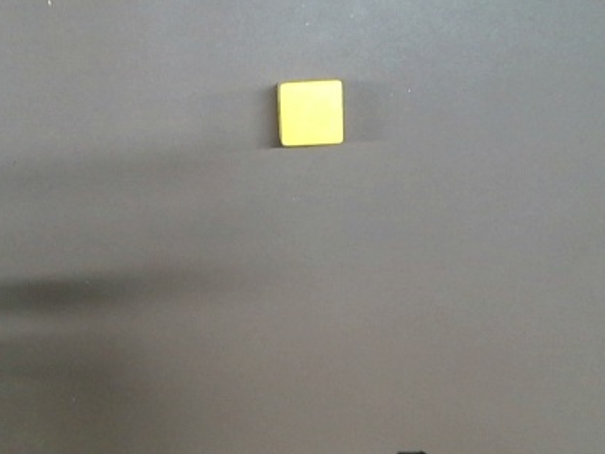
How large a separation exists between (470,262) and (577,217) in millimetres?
105

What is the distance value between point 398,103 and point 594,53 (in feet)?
0.560

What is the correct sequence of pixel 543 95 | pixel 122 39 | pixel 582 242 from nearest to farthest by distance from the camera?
pixel 122 39, pixel 543 95, pixel 582 242

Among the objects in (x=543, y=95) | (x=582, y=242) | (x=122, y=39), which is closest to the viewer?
(x=122, y=39)

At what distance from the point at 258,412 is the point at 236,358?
0.208 feet

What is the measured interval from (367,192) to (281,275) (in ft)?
0.358

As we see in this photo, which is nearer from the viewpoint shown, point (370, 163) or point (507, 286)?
point (370, 163)

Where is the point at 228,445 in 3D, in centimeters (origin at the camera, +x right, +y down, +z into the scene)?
(-7.6, 22.2, 60.3)

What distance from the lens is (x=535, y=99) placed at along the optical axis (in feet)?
1.769

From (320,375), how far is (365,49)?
0.306m

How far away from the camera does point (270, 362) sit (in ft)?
1.915

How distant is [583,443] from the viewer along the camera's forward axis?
630 millimetres

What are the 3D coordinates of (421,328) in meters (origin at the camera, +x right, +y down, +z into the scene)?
(0.113, 0.098, 0.585)

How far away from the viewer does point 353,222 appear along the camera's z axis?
55.5cm

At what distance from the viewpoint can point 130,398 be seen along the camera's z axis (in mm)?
583

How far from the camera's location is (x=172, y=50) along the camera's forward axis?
506mm

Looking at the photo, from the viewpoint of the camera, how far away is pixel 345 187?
546mm

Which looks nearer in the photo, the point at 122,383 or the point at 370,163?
the point at 370,163

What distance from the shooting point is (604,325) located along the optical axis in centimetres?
59.8

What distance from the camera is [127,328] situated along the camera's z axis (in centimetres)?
56.5

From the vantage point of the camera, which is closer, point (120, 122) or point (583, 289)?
point (120, 122)

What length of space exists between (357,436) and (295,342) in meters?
0.122

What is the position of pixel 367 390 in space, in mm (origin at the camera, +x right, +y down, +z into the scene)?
(63, 162, 598)
